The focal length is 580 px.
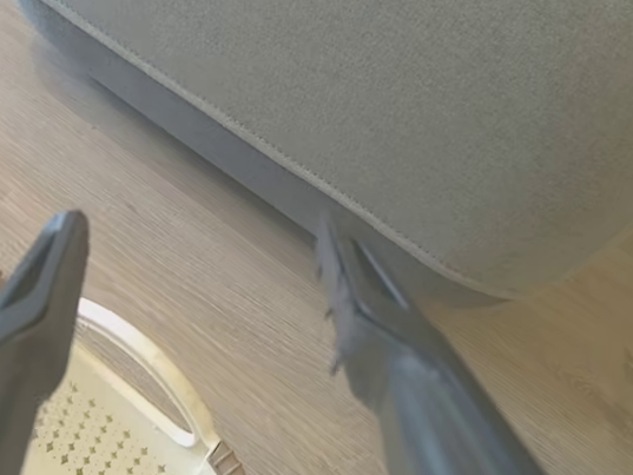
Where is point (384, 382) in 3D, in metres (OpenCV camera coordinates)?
(0.009, 0.020, 0.085)

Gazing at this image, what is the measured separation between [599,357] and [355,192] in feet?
1.241

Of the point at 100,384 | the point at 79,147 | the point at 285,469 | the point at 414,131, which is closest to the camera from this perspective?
the point at 100,384

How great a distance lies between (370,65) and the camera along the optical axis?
383 millimetres

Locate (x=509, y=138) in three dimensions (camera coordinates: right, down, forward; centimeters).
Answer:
(11.9, -6.3, 38.0)

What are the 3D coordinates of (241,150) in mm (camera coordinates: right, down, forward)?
(-64, -73, 483)

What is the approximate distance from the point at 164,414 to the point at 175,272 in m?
0.226

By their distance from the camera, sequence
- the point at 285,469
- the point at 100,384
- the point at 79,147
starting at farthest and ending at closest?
the point at 79,147, the point at 285,469, the point at 100,384

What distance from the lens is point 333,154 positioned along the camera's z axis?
0.438m

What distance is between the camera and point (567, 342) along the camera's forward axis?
26.30 inches

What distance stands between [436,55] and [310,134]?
11.1cm

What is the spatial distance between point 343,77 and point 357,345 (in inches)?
12.94

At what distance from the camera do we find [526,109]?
1.200 ft

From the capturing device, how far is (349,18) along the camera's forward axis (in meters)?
0.369

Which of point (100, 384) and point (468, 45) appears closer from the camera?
point (100, 384)

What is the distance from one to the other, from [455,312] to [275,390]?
0.731ft

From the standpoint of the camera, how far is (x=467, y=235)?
437mm

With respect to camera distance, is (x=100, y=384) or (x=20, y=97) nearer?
(x=100, y=384)

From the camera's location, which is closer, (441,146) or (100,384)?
(100,384)

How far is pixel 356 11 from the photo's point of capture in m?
0.365

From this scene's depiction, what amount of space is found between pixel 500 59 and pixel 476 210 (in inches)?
4.29

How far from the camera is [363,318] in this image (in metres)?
0.087

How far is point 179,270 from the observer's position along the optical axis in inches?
19.86
